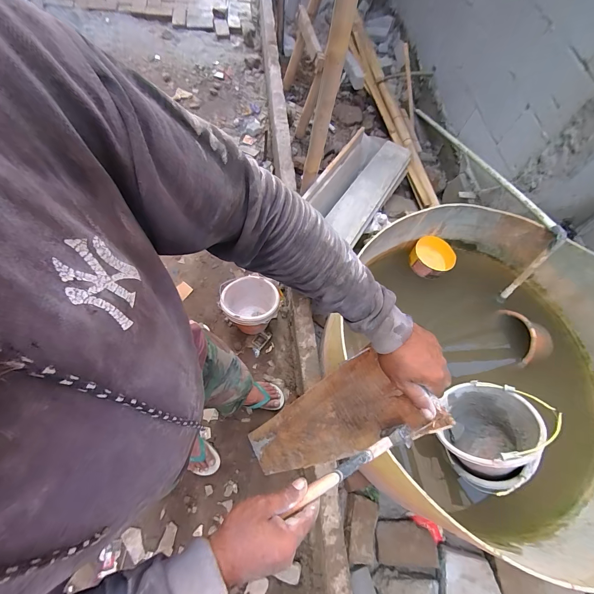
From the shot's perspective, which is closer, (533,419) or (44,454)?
(44,454)

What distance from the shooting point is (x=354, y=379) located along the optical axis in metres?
0.57

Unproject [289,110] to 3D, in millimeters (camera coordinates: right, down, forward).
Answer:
(-43, -1147, 1839)

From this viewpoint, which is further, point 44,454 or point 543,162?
point 543,162

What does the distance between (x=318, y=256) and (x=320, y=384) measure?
0.39m

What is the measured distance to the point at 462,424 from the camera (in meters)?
1.09

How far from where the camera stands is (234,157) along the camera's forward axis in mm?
294

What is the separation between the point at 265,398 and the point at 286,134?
4.759 ft

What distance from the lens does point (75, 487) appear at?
213 mm

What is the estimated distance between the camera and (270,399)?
4.339 ft

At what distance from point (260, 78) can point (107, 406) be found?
259.3 cm

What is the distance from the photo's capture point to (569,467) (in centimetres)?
108.1

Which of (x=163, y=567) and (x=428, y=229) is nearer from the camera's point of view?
(x=163, y=567)

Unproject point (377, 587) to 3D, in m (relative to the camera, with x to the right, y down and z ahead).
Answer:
(0.264, 0.956, 0.982)

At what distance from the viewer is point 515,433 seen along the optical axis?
974 millimetres

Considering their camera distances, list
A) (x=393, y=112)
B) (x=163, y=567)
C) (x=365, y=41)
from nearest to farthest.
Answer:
(x=163, y=567) → (x=393, y=112) → (x=365, y=41)

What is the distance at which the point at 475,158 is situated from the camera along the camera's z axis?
1656 mm

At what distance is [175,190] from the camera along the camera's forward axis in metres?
0.26

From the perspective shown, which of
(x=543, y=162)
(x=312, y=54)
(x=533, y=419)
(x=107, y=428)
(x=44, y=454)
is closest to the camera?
(x=44, y=454)

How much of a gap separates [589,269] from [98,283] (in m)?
1.55

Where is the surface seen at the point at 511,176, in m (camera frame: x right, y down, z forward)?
(1.025, -0.575, 1.431)

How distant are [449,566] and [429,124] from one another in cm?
241.6

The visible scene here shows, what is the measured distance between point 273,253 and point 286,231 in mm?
37
